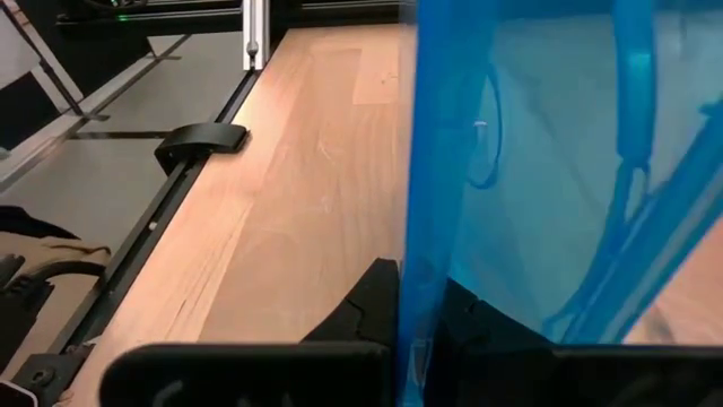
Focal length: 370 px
The z-distance from the camera to the spot at pixel (x=166, y=219) is 0.2 m.
The distance of the spot at pixel (x=389, y=236) from the spot at pixel (x=130, y=95) is about 2.6 m.
Depth comparison of the spot at pixel (x=130, y=95) and the spot at pixel (x=34, y=137): the farther is the spot at pixel (x=130, y=95).
Comparing the spot at pixel (x=89, y=96) and the spot at pixel (x=389, y=236), the smaller distance from the camera belongs to the spot at pixel (x=389, y=236).
The depth of the spot at pixel (x=87, y=232) is 1.4 m.
Looking through the camera, the spot at pixel (x=173, y=118) is about 2.0 m away.
The distance separating the spot at pixel (x=166, y=219) and the spot at pixel (x=87, y=232) is roughly 1.5 m.
